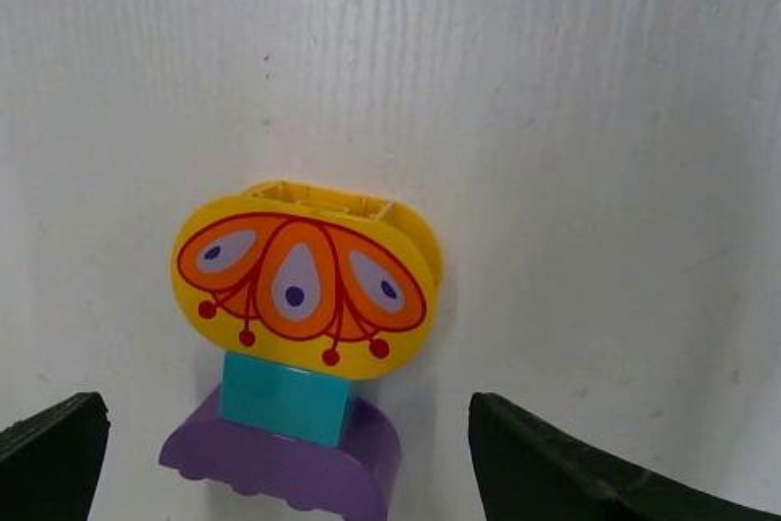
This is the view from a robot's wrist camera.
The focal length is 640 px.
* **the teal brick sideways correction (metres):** left: 0.004
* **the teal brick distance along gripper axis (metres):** 0.007
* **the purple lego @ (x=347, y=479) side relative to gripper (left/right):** right
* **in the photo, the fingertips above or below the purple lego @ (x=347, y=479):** above
